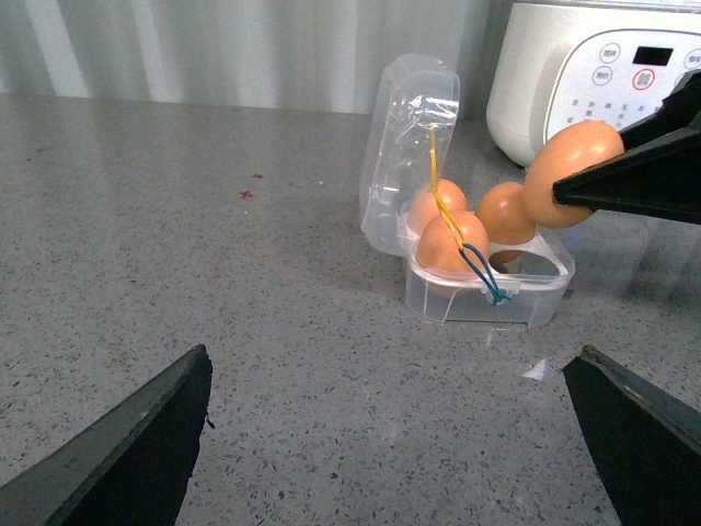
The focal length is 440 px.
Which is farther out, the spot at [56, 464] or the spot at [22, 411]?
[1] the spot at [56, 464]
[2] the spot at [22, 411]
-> 2
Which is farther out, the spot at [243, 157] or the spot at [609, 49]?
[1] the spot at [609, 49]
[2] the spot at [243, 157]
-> 2
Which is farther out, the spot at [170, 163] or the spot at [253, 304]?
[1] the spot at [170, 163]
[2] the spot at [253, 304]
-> 1
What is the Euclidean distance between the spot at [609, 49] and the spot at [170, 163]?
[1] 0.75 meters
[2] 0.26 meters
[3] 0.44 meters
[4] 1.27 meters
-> 3
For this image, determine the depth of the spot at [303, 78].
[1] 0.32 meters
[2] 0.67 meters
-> 2
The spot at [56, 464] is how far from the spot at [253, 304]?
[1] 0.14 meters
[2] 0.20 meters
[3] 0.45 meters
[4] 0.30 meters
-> 2
